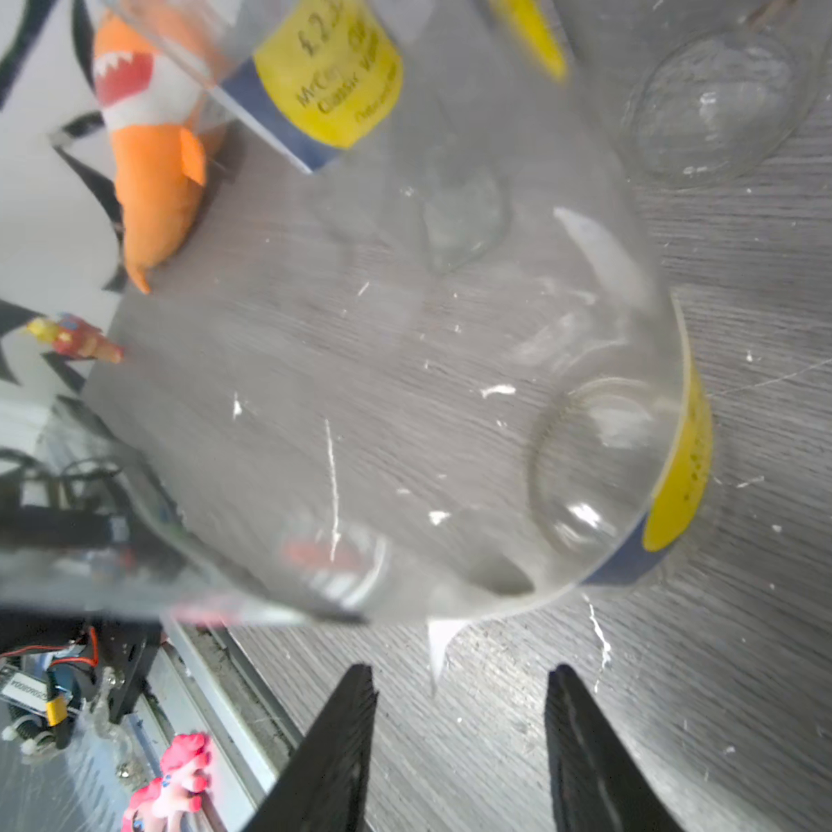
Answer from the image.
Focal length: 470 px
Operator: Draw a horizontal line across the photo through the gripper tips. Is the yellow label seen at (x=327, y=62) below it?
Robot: No.
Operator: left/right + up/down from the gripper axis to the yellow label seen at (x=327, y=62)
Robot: Move the gripper 4.1 centimeters to the left and 11.4 centimeters up.
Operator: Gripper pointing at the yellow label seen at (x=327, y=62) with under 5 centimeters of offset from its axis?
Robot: No.
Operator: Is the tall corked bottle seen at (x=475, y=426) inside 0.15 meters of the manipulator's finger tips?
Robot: Yes.
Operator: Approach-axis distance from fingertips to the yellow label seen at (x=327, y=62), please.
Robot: 9.8 centimeters in the pointing direction.
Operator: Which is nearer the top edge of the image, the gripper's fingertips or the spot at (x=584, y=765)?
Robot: The gripper's fingertips are closer to the top edge than the spot at (x=584, y=765).
